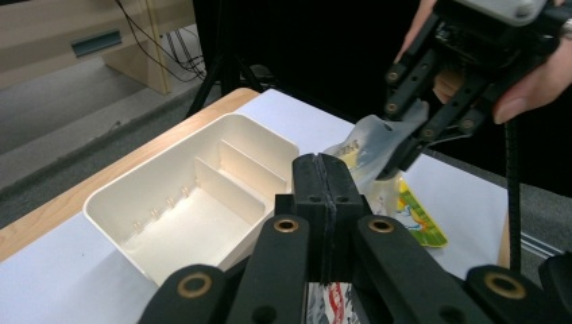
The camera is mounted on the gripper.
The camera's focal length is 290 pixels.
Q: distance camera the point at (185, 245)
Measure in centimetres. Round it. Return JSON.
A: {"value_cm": 37}
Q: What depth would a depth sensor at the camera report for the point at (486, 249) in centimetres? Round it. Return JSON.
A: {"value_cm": 40}
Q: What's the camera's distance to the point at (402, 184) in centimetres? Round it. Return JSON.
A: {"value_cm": 47}
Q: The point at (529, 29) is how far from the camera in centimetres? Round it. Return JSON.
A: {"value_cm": 16}
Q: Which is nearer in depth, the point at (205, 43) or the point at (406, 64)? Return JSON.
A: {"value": "point at (406, 64)"}
